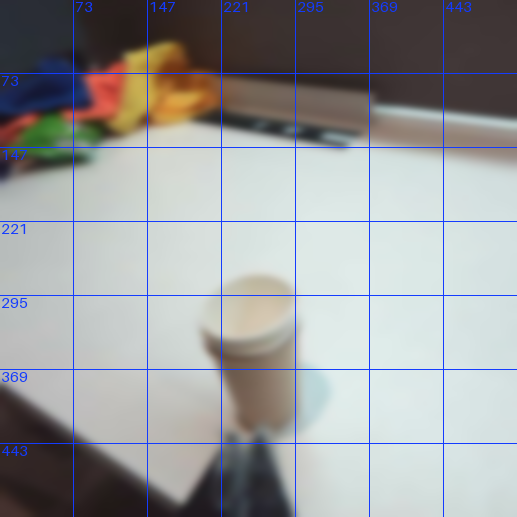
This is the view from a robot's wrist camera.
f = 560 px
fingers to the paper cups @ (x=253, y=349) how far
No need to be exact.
approx 31 cm
